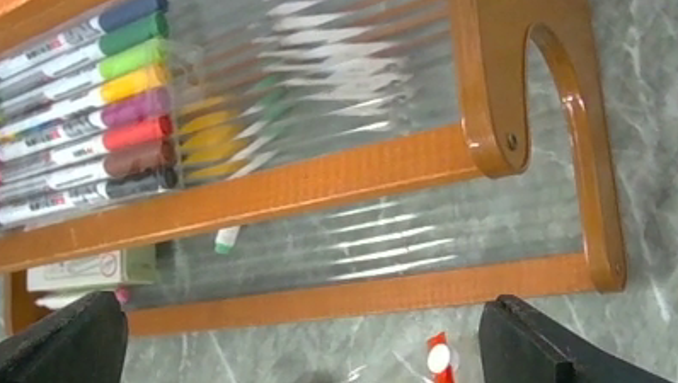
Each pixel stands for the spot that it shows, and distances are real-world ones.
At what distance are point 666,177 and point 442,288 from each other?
13.0 cm

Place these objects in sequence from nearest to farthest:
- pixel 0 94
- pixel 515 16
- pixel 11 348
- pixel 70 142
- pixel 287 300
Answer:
pixel 11 348
pixel 515 16
pixel 70 142
pixel 0 94
pixel 287 300

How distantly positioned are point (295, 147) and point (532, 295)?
0.512ft

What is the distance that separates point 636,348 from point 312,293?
189 mm

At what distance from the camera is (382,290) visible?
0.432 metres

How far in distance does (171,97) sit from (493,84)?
16.0 centimetres

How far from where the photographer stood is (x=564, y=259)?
1.234ft

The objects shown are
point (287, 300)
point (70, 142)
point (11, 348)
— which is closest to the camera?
point (11, 348)

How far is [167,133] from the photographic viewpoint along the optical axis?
1.127ft

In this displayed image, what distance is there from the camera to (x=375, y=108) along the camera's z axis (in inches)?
11.57

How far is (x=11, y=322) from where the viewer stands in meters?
0.603

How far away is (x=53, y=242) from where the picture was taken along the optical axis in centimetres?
39.0

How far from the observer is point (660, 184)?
1.238ft

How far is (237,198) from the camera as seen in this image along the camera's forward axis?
0.324 meters

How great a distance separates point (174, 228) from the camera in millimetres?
341

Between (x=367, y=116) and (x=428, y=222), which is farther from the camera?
(x=428, y=222)

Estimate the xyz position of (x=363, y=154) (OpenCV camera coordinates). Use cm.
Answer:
(0.9, -1.4, 29.1)

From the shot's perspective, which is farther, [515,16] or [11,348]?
[515,16]

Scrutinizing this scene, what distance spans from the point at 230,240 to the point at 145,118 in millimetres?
169

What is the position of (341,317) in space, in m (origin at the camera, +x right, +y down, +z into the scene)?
(0.001, 0.078, 0.453)

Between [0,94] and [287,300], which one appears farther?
[287,300]

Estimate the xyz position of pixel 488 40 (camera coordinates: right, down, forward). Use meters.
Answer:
(0.051, -0.052, 0.257)

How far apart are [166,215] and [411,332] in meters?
0.175
